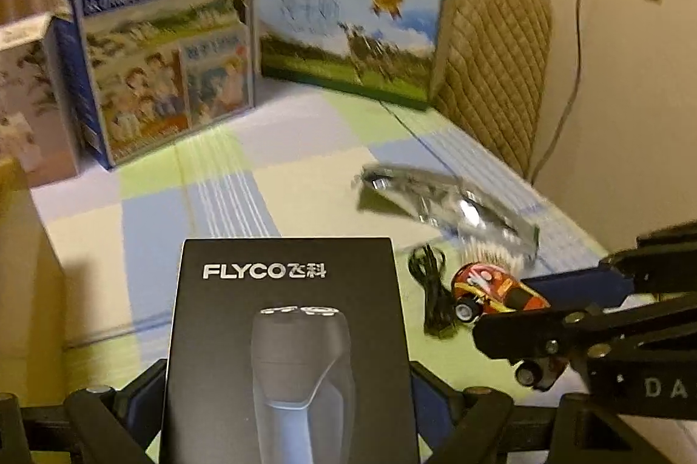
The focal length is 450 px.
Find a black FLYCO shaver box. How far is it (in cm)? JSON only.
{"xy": [290, 365], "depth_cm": 13.6}
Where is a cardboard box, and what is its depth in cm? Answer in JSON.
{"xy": [151, 1], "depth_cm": 41.2}
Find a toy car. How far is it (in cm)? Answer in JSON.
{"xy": [482, 288], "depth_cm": 17.5}
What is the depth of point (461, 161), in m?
0.518
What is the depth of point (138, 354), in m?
0.326
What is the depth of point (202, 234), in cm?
42.3
